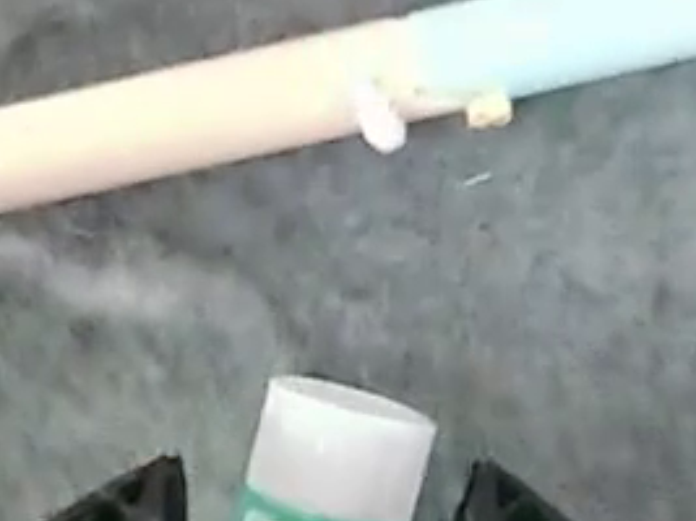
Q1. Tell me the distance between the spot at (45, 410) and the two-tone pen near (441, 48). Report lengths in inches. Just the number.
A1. 2.6

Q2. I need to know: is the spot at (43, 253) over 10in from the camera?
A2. no

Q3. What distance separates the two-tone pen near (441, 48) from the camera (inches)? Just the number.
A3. 5.4

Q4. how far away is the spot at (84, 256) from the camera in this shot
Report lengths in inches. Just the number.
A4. 5.7

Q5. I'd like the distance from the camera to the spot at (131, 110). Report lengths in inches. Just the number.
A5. 5.4

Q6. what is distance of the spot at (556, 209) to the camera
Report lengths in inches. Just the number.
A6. 5.7

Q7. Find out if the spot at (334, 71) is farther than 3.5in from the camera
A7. yes

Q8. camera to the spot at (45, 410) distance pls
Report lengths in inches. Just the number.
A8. 5.7

